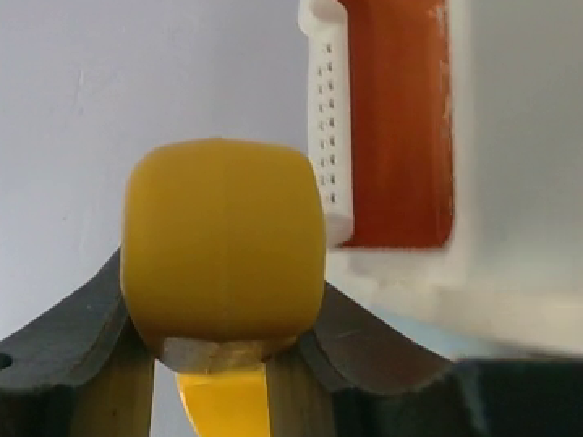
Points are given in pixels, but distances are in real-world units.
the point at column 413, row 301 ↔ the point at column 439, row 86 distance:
24.7 centimeters
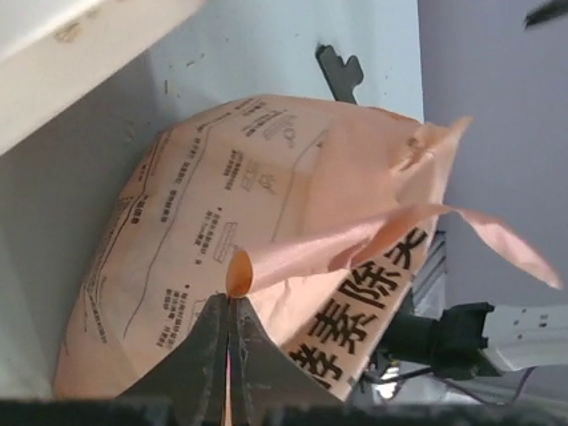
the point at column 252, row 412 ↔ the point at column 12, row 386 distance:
24.4 centimeters
